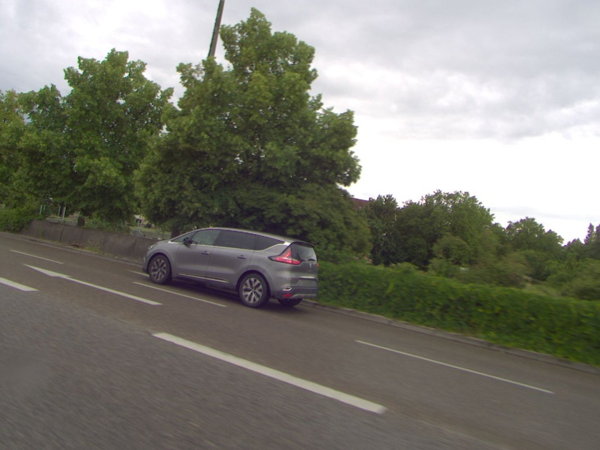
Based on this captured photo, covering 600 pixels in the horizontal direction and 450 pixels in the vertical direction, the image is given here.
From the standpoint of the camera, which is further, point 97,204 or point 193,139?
point 97,204

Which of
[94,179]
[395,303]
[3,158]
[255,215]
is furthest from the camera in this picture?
[3,158]

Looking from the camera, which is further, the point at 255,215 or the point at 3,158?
the point at 3,158

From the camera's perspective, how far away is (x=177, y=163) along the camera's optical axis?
586 inches

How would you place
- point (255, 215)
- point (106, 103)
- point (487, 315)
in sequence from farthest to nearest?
point (106, 103)
point (255, 215)
point (487, 315)

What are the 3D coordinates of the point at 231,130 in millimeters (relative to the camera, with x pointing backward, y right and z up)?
(-14613, -2358, 3098)

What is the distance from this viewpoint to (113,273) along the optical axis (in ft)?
38.0

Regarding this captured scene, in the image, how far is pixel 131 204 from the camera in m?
19.8

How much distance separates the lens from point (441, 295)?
10.6 metres

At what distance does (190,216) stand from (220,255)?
478cm

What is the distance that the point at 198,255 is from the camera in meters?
10.2

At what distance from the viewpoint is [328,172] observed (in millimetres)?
14851

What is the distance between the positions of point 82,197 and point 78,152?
206cm

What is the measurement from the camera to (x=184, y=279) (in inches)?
412

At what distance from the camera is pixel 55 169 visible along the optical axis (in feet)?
63.9

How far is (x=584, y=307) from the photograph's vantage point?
9.37 metres

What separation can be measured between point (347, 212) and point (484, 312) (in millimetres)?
5704

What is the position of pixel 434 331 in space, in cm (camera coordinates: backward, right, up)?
(-1002, 304, -232)

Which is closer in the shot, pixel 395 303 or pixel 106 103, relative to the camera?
pixel 395 303

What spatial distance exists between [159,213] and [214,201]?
3234 millimetres

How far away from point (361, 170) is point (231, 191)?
453 centimetres

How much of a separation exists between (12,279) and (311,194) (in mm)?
8514

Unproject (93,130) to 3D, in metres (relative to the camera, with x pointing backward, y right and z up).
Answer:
(-20.14, -9.88, 4.35)
